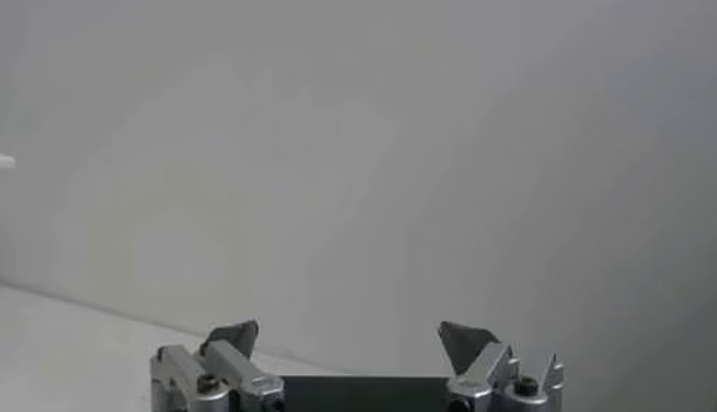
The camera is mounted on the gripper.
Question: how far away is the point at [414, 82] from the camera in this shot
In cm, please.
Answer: 49.8 centimeters.

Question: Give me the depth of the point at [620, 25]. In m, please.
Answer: 0.479 meters.

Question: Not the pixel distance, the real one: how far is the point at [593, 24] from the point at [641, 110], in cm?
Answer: 9.6 centimeters.

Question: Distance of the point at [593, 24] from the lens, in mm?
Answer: 481 millimeters.

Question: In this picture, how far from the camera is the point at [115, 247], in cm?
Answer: 53.2 centimeters.

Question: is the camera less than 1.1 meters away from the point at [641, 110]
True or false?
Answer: True.

